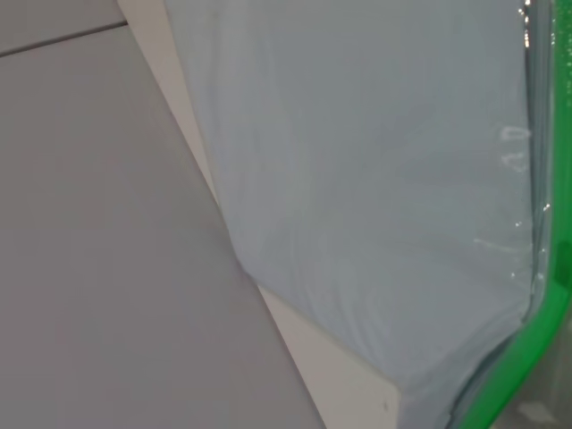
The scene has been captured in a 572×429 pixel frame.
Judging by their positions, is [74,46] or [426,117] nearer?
[426,117]

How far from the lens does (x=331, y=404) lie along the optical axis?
313 millimetres

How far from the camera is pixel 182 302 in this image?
0.325 meters

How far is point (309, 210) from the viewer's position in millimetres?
236

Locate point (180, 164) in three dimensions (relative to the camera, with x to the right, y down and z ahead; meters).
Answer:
(-0.065, -0.034, 0.352)

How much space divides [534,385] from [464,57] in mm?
101

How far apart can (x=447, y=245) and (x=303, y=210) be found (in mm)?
84

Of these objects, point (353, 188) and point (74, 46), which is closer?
point (353, 188)

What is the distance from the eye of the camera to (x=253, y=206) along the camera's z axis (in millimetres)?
286

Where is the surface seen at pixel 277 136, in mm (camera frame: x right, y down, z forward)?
(-1, -36, 239)

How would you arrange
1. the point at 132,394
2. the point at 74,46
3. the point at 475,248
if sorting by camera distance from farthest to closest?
1. the point at 74,46
2. the point at 132,394
3. the point at 475,248

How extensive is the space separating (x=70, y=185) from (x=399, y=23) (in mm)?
237

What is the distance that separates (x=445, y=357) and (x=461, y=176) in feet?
0.214

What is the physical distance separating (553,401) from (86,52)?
0.329 metres

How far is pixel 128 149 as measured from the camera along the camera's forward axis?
0.345 m

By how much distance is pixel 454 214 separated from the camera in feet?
0.534

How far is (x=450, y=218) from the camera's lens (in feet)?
0.540

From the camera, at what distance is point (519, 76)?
0.128 meters

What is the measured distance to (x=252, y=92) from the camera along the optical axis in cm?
24.3

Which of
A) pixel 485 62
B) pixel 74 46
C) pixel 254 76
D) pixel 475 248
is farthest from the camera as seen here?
pixel 74 46

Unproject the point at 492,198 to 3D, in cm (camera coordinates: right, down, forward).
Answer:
(5.7, -0.5, 14.9)

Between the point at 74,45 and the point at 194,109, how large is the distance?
4.41 inches
